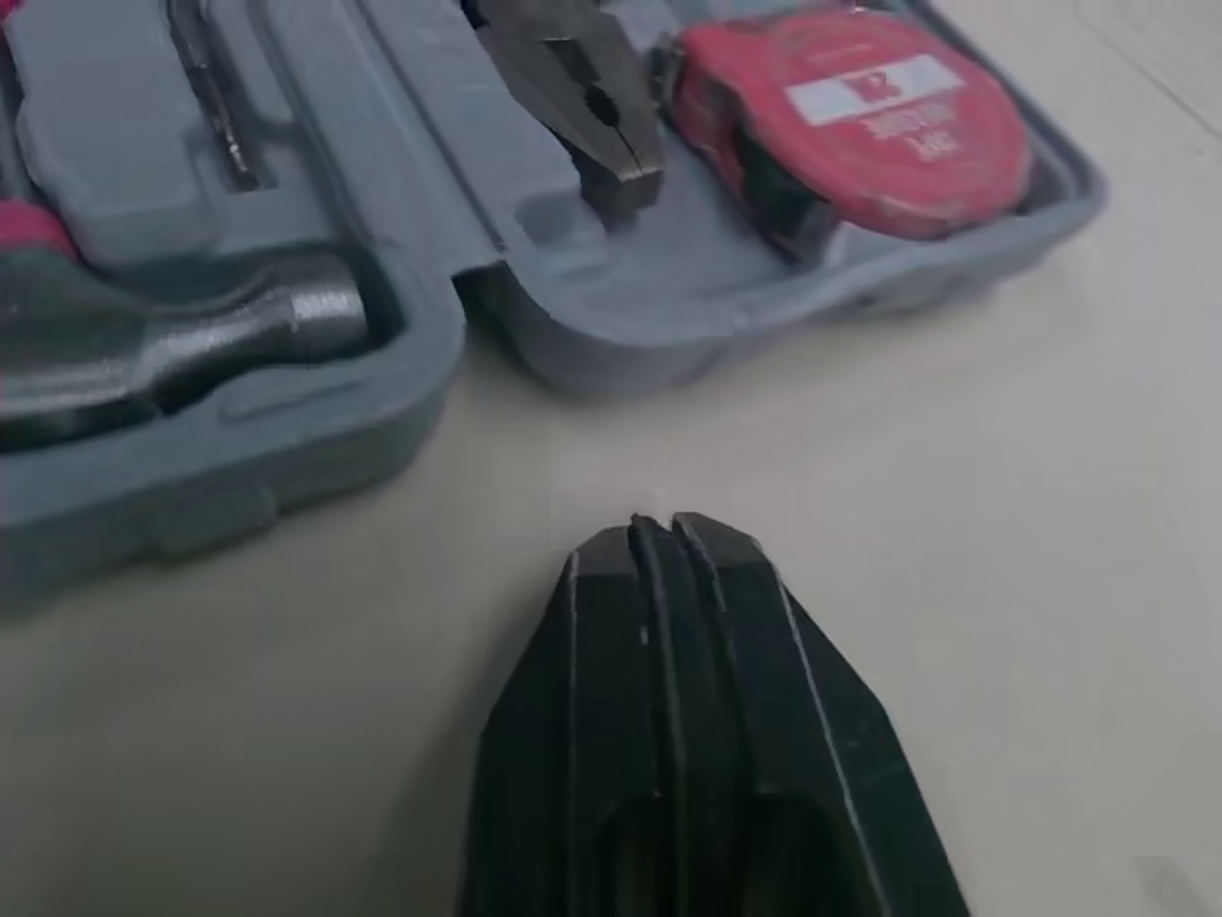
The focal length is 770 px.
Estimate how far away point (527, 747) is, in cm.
6.3
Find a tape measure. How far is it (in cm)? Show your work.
Position in the image: (837, 115)
Endpoints: (686, 136), (1018, 115)
Size in the image = √((1018 − 686)² + (136 − 115)²) = 333 px
Actual size ≈ 6.4 cm
Distance from the camera = focal length × actual size / size in the image = 770 × 6.4 / 333 = 14.8 cm
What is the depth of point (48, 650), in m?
0.087
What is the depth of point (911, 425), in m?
0.142
